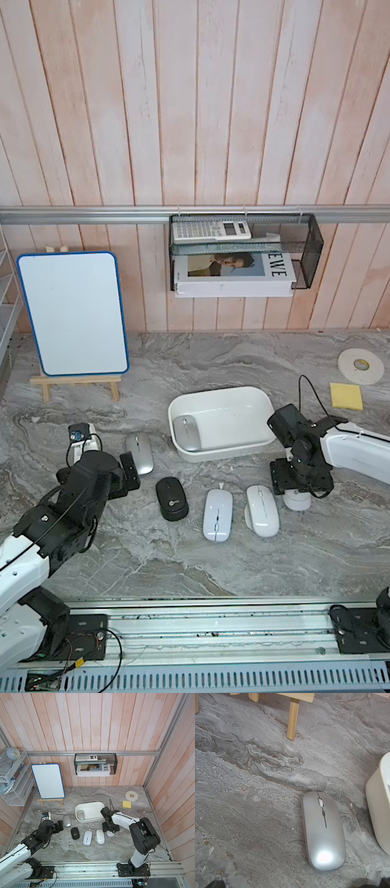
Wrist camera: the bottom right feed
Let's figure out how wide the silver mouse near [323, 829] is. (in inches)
~2.2 in
